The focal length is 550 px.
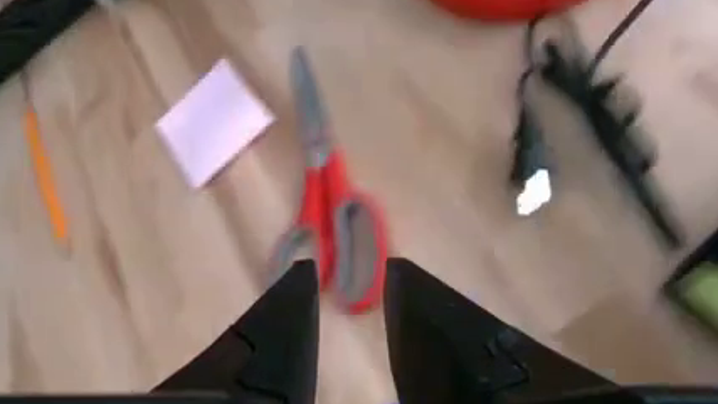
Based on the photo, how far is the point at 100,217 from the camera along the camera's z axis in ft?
1.355

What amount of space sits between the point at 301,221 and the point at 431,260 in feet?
0.276

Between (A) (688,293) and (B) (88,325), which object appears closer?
(A) (688,293)

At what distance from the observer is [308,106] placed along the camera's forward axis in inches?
14.84

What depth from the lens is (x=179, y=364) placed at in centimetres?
34.7

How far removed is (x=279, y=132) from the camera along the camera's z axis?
1.253 ft

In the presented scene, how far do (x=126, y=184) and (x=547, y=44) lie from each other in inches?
12.41

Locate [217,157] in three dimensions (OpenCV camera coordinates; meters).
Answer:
(-0.103, -0.032, 0.388)

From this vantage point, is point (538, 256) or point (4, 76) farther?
point (4, 76)

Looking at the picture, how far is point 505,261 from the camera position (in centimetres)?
30.5

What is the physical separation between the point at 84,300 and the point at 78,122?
6.57 inches

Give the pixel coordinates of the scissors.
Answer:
(327, 212)

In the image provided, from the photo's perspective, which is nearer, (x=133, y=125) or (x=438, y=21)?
(x=438, y=21)

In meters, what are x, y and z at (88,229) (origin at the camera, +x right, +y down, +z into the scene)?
(-0.216, 0.022, 0.413)

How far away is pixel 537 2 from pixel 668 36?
0.237 feet

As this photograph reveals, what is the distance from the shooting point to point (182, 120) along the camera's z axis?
1.348ft

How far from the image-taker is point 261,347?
0.221 ft

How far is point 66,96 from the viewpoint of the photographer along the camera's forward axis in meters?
0.477
